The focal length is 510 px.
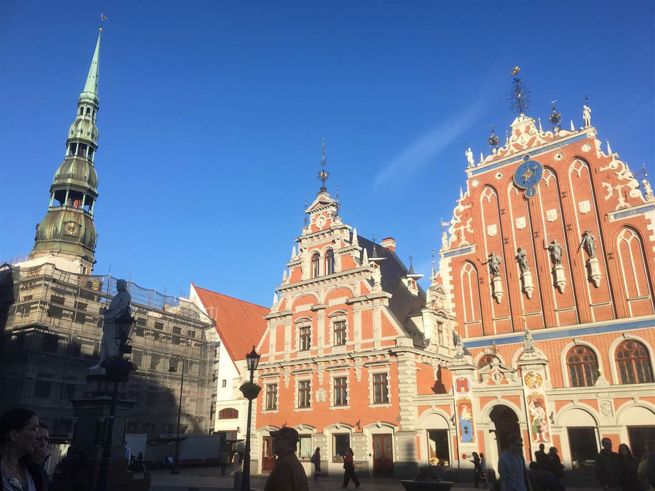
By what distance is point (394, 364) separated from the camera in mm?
27484

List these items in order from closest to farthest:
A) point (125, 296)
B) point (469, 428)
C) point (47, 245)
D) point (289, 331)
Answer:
point (125, 296) → point (469, 428) → point (289, 331) → point (47, 245)

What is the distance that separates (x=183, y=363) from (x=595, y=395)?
29678 millimetres

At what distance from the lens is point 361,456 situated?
88.8 ft

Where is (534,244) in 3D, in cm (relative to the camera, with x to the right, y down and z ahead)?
(1125, -4, 2794)

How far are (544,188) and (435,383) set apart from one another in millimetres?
12613

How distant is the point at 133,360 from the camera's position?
128 ft

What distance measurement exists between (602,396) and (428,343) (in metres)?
9.65

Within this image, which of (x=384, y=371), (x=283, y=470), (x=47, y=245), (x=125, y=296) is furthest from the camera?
(x=47, y=245)

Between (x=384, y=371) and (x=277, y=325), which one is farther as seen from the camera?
(x=277, y=325)

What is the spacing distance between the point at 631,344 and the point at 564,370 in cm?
319

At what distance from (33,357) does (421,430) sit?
82.9ft

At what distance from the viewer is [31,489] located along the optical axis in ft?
13.5

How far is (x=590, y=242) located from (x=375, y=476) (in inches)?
635

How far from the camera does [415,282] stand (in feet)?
118

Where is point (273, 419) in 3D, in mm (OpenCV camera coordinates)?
(-3344, 10821, 31922)

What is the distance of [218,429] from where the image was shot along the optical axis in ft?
133

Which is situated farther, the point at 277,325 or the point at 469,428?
the point at 277,325

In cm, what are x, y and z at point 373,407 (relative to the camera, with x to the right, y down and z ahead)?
(247, 864, 2750)

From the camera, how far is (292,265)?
113 feet

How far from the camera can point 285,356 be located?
32719mm

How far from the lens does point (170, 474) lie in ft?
98.3

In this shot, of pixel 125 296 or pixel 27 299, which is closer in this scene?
pixel 125 296
